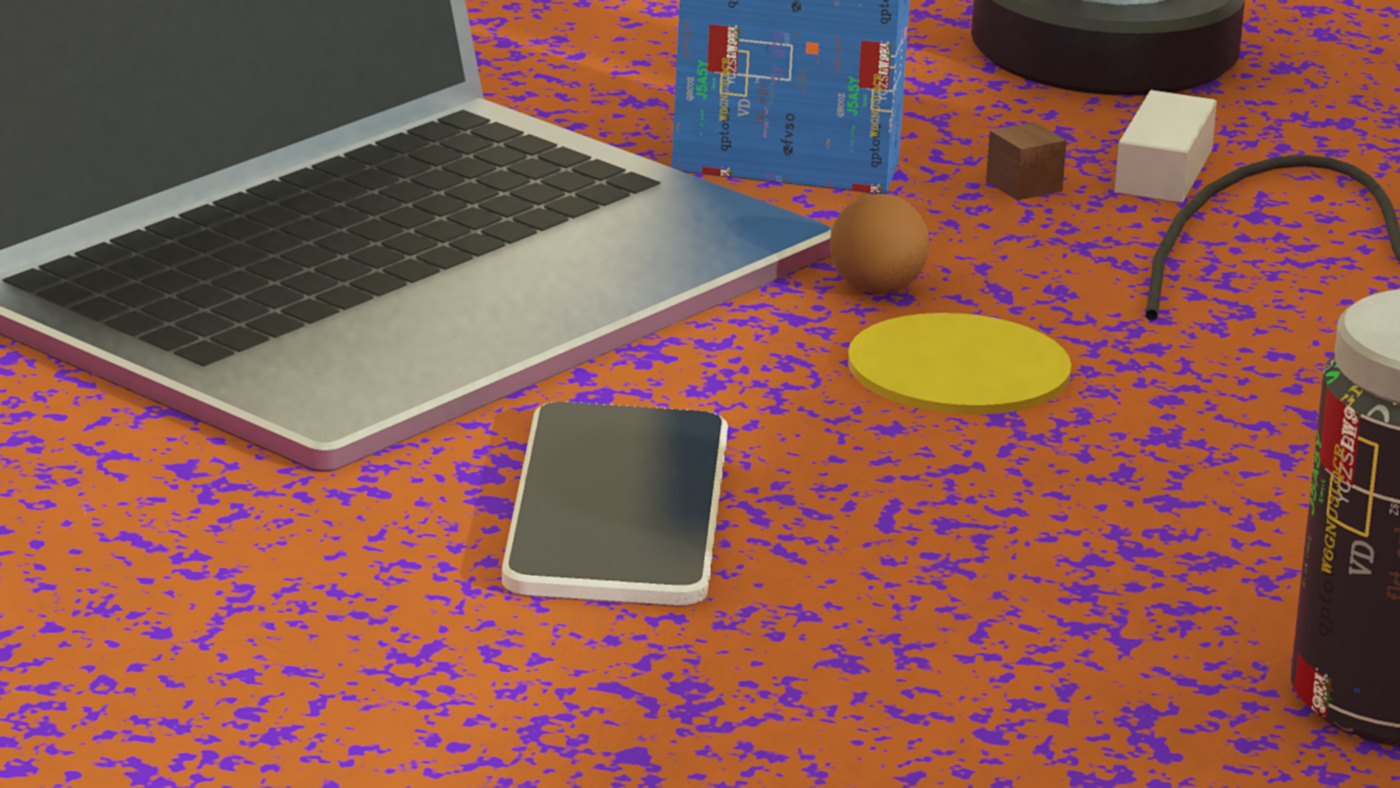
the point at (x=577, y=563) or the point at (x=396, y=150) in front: The point at (x=577, y=563).
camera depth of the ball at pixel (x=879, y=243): 1.98 m.
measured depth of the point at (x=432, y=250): 2.00 m.
